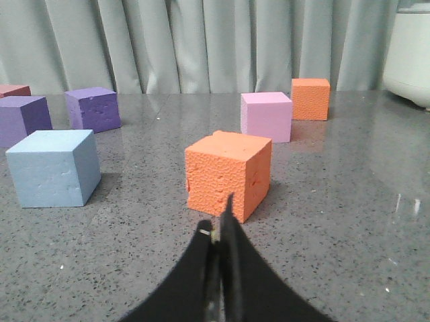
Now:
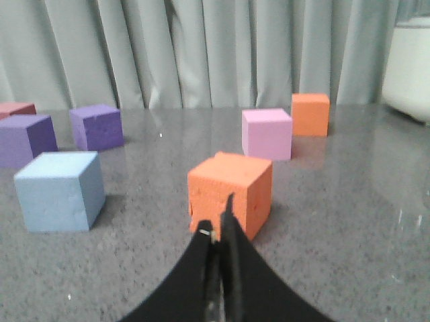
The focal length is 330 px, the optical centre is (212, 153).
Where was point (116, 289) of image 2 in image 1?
[110, 260]
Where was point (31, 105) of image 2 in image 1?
[26, 87]
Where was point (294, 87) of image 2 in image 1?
[294, 74]
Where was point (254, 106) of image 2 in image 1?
[254, 91]
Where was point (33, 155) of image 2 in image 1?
[27, 134]
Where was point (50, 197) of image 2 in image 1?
[44, 171]
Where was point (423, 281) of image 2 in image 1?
[425, 254]
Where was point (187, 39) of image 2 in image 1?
[185, 24]
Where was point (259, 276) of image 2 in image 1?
on the gripper
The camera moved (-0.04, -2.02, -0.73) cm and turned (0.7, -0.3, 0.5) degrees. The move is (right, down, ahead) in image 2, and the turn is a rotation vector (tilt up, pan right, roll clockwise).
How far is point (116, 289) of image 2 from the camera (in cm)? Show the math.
Match in image 1: (110, 260)
Lens distortion: small
Without the rotation = (110, 260) rotated by (-0.7, 0.3, -0.5) degrees = (112, 265)
Disparity in y = 265 - 289 = -24 px
Pixels from centre = 265 - 153 = 112 px
Depth = (focal length × move down - pixels from centre × move ahead) / disparity = (330 × (-2.02) - 112 × (-0.73)) / (-24) = (-666.6 - (-81.76)) / (-24) = -584.84 / (-24) = 24.4 cm
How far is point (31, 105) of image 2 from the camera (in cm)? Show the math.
Match in image 1: (26, 87)
Lens distortion: small
Without the rotation = (26, 87) rotated by (-0.7, 0.3, -0.5) degrees = (28, 93)
Disparity in y = 93 - 105 = -12 px
Pixels from centre = 93 - 153 = -60 px
Depth = (focal length × move down - pixels from centre × move ahead) / disparity = (330 × (-2.02) - (-60) × (-0.73)) / (-12) = (-666.6 - 43.8) / (-12) = -710.4 / (-12) = 59.2 cm
